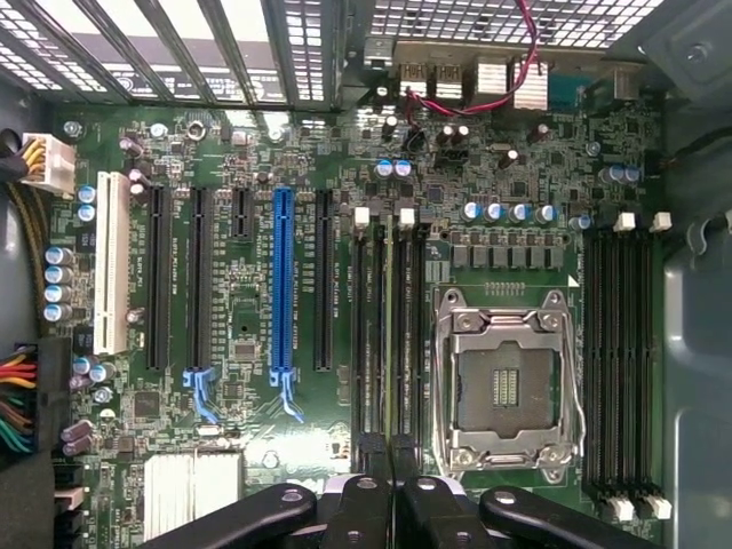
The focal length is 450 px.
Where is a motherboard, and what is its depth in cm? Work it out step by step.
Location: (293, 286)
Edges: (53, 326), (659, 319)
Apparent span = sqrt((659 - 53)**2 + (326 - 319)**2) = 606 px
Real span ~ 31.8 cm
Distance = focal length * real span / apparent span = 450 * 31.8 / 606 = 23.6 cm
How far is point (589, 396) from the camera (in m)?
0.240
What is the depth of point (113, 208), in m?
0.212
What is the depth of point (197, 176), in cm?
23.0
